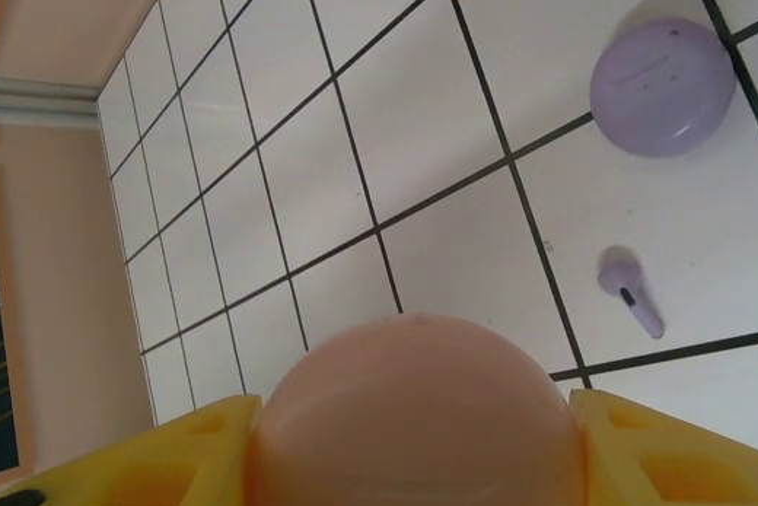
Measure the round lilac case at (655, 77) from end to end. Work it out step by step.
Actual size ~ 4.8 cm
Edge pixels: (627, 29), (696, 144)
Apparent size = sqrt((696 - 627)**2 + (144 - 29)**2) = 134 px
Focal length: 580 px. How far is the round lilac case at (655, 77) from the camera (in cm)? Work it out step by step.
Distance = focal length * actual size / apparent size = 580 * 4.8 / 134 = 20.8 cm
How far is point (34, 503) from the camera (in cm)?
6.2
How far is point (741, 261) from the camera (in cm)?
20.1
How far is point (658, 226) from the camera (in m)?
0.222
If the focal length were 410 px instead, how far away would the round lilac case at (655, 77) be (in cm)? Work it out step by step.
Distance = focal length * actual size / apparent size = 410 * 4.8 / 134 = 14.7 cm
